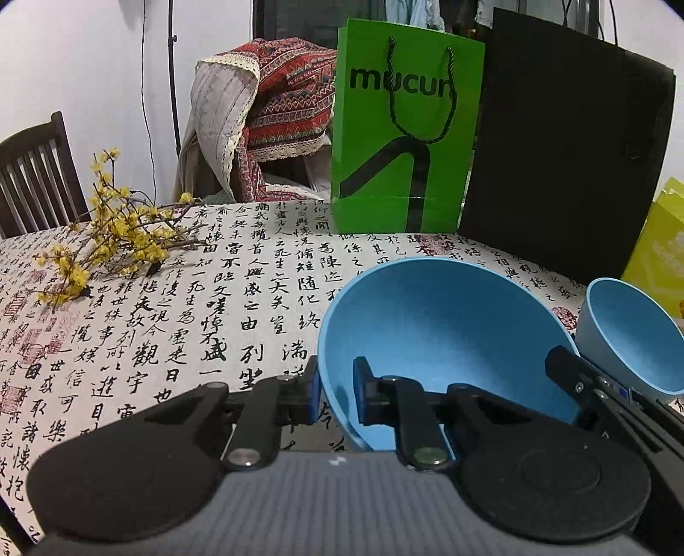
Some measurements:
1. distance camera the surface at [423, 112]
33.6 centimetres
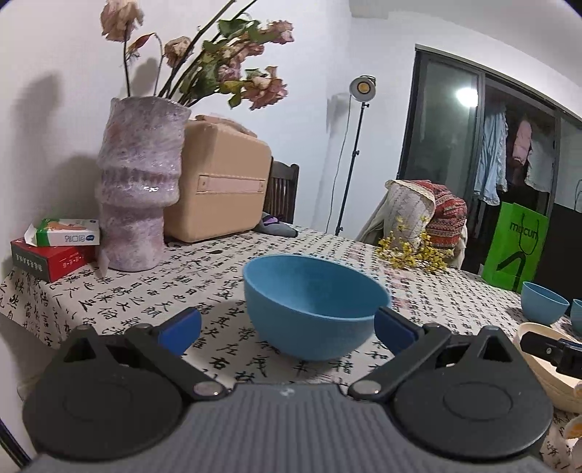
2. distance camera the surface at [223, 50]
39.4 centimetres
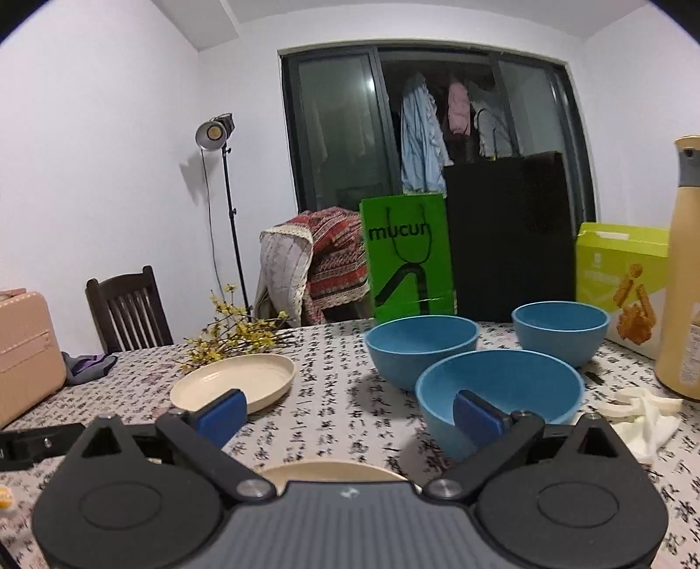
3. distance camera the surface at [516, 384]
31.4 centimetres
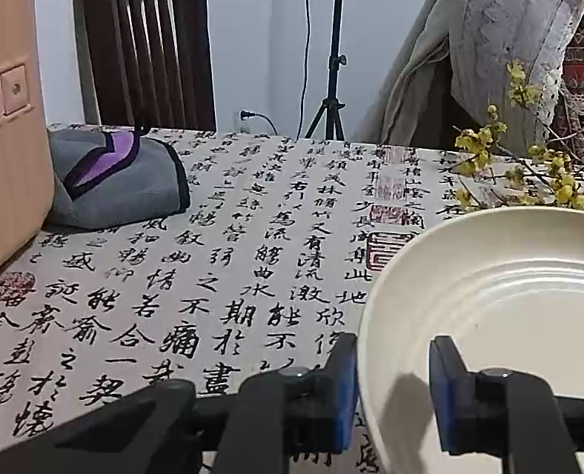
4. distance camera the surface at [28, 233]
40.3 centimetres
